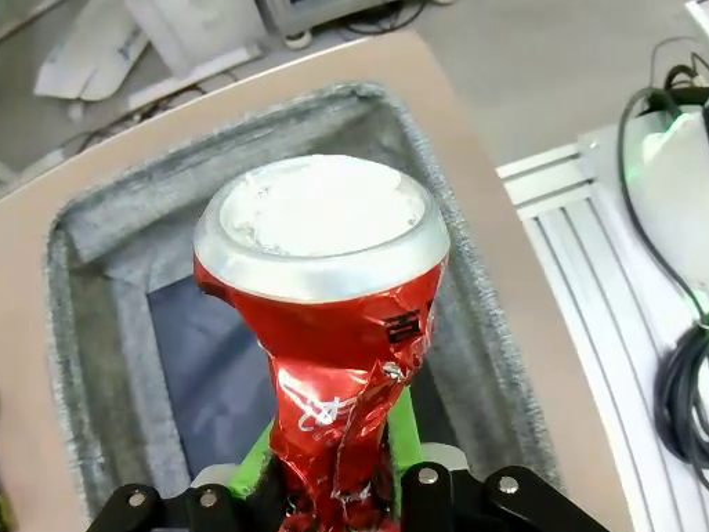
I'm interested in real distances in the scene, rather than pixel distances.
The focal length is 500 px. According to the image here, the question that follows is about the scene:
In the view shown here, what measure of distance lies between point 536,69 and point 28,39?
78.47 inches

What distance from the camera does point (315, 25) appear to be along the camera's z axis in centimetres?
146.6

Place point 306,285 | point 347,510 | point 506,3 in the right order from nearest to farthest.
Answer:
point 306,285 < point 347,510 < point 506,3

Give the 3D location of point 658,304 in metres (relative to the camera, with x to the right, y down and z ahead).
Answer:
(0.287, 0.032, 0.412)

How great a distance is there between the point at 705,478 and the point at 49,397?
0.549 m

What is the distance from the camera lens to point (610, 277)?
16.82 inches

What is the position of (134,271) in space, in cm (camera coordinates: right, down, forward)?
(-14.6, 0.2, 31.3)

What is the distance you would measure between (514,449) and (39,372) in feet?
1.096

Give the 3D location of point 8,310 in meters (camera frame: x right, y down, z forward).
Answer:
(-0.280, 0.033, 0.339)

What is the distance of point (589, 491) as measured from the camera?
0.258 m

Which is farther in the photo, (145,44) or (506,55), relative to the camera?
(145,44)

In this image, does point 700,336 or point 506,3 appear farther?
point 506,3

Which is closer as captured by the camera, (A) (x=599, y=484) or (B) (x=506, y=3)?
(A) (x=599, y=484)

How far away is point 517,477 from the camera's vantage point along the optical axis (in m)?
0.102

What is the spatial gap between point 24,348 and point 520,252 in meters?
0.369

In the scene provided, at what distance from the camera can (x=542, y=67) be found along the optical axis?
4.393 ft

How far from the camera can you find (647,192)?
1.349 ft

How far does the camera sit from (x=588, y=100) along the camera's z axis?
4.228 feet

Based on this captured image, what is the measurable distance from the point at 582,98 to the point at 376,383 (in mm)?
1442

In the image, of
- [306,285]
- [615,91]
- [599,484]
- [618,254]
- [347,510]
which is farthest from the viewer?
[615,91]

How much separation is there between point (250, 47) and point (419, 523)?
1597 mm

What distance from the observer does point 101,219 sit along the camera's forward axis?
0.900 ft

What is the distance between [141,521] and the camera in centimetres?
9.2
